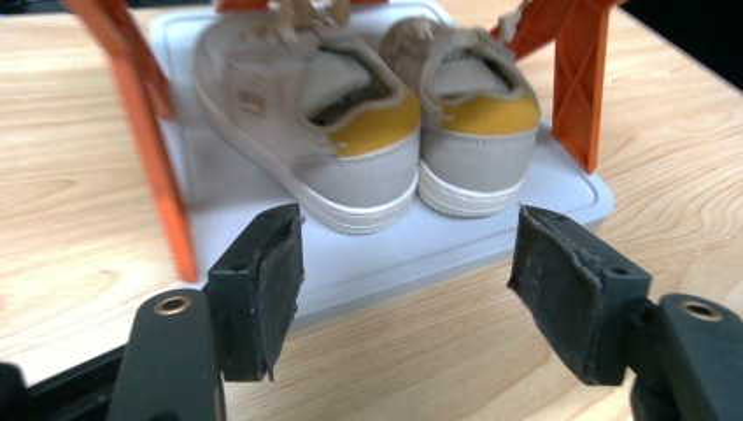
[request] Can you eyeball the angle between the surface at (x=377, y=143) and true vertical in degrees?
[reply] 29
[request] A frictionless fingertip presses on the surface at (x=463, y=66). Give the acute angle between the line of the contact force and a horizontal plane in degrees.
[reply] 80
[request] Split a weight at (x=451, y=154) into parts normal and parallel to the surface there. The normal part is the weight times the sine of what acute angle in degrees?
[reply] 7
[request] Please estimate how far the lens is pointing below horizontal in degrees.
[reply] 53
